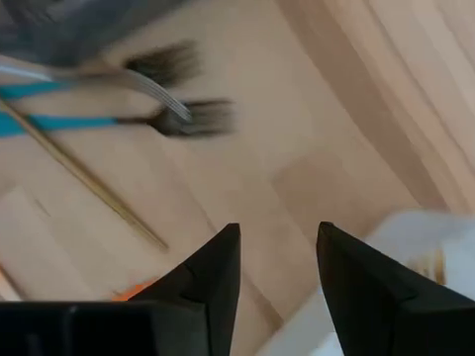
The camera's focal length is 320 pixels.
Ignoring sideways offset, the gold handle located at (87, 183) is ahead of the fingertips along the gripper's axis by 0.097 meters.
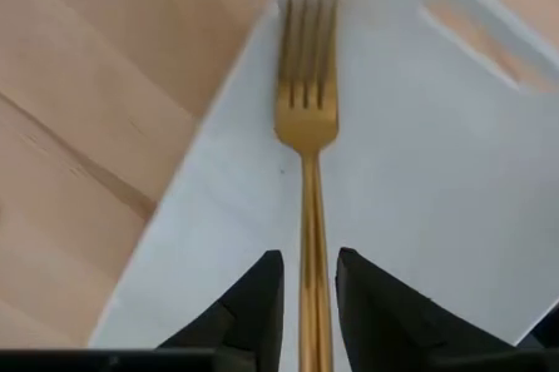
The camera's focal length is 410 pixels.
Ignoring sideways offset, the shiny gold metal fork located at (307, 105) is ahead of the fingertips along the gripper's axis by 0.074 meters.
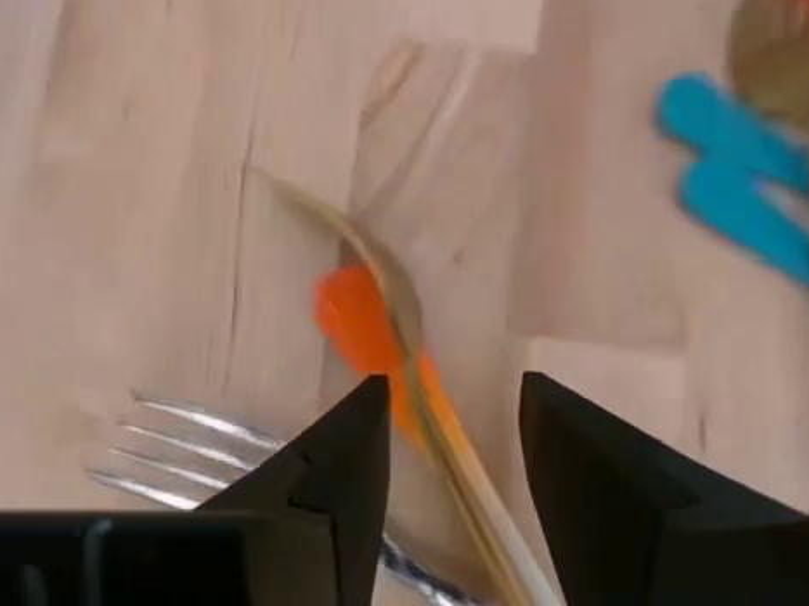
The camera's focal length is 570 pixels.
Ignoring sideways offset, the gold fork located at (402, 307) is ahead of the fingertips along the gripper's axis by 0.039 meters.
